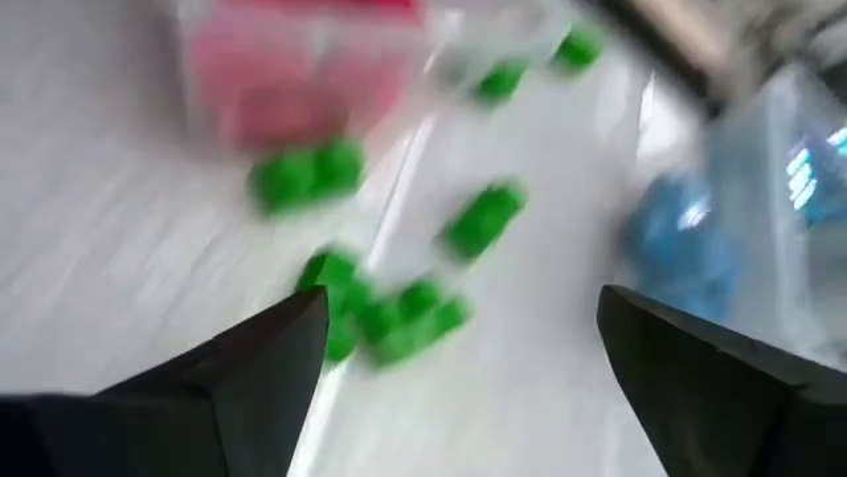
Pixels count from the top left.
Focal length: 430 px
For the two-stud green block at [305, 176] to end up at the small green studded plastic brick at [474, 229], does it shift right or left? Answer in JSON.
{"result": "right"}

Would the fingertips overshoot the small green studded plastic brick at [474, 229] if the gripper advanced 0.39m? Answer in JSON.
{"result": true}

